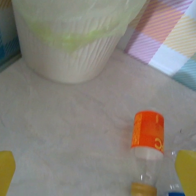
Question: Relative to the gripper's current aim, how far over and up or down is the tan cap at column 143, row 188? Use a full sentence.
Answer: Depth aside, aligning with the tan cap at column 143, row 188 needs a move of 0.076 m to the right and 0.157 m down.

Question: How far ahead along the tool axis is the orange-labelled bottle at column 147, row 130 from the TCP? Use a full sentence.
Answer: The approach-axis offset between the TCP and the orange-labelled bottle at column 147, row 130 is 0.166 m.

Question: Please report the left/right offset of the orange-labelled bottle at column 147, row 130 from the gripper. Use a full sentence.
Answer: The left/right displacement of the orange-labelled bottle at column 147, row 130 relative to the tool tip is 0.097 m to the right.

